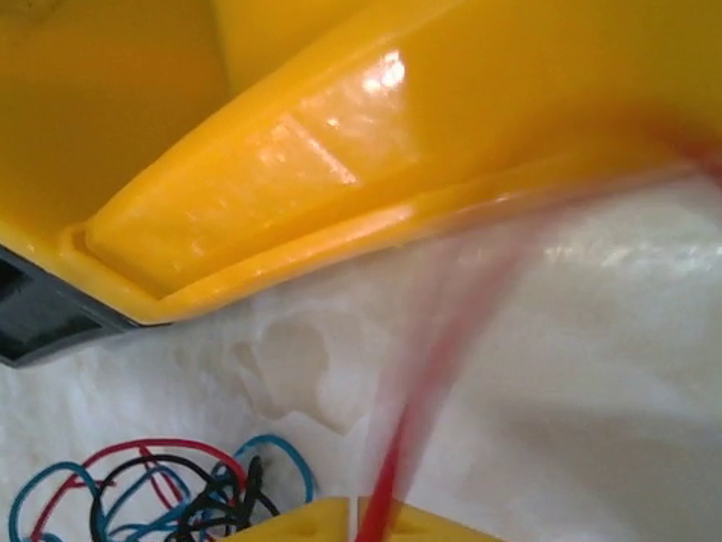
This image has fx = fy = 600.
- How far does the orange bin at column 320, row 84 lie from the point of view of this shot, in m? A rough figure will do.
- 0.06 metres
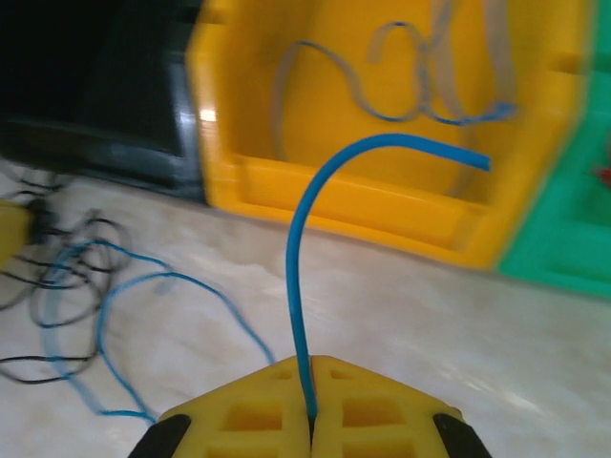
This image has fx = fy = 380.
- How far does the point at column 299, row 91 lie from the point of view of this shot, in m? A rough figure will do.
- 0.20 metres
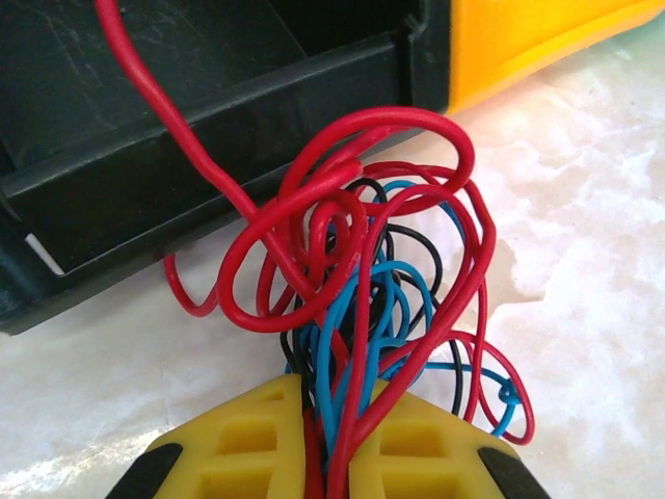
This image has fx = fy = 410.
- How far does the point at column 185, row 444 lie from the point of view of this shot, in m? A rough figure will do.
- 0.06 metres
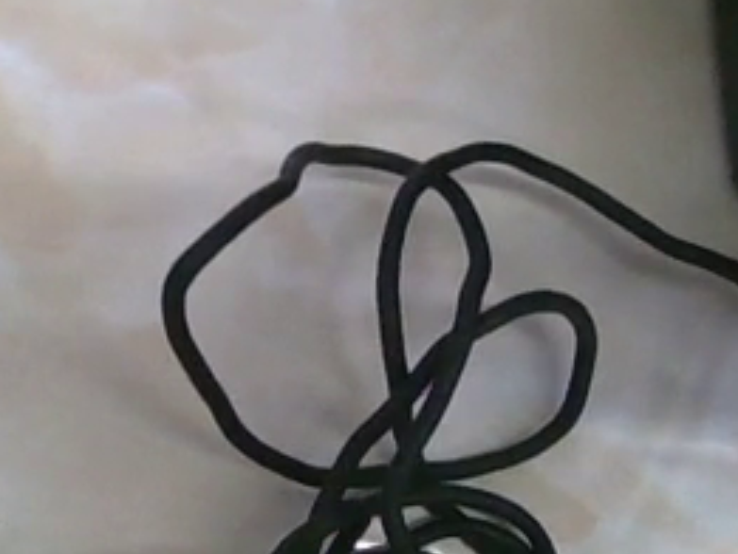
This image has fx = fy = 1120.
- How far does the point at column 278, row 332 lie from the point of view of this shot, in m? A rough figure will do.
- 0.10 metres
